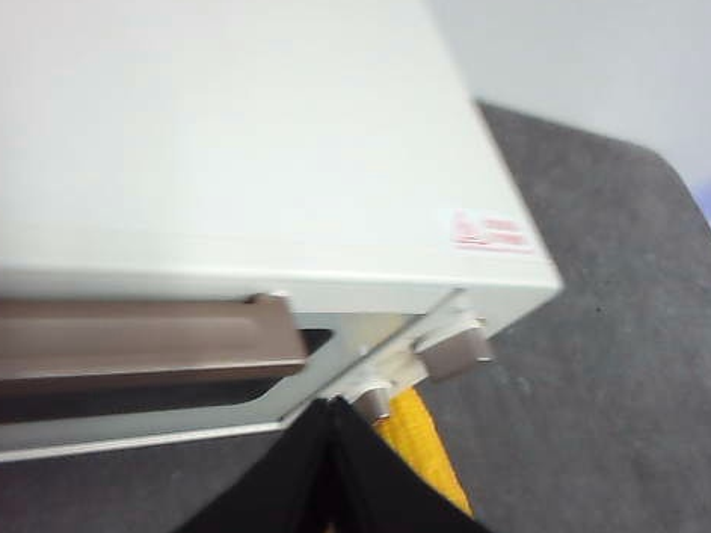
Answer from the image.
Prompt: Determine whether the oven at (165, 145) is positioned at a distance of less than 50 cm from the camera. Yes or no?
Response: yes

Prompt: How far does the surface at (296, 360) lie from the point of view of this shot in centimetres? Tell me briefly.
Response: 22.5 cm from the camera.

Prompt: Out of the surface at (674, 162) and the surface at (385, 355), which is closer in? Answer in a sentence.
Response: The surface at (385, 355) is nearer.

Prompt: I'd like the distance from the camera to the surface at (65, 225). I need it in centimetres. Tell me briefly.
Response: Depth: 18.9 cm.

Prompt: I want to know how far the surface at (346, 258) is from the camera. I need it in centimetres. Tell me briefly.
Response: Close to 24.6 cm.

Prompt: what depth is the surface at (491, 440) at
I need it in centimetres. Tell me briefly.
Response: About 53.5 cm from the camera.

